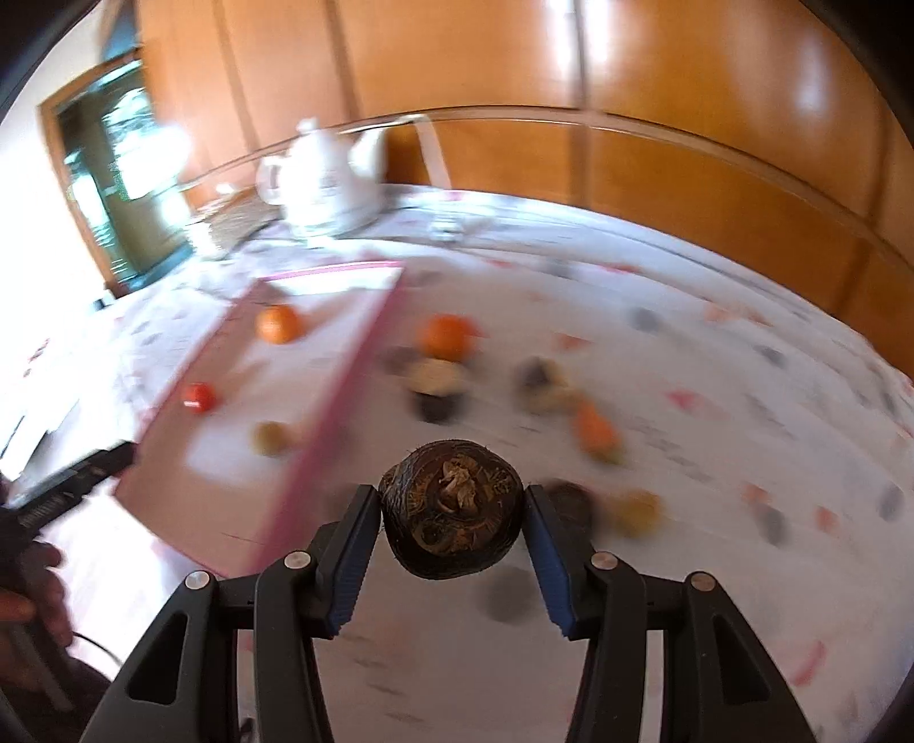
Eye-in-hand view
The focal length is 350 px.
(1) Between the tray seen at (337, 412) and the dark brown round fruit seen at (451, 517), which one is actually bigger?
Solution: The tray.
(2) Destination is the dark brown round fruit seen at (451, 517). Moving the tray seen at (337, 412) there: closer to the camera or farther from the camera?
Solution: Closer.
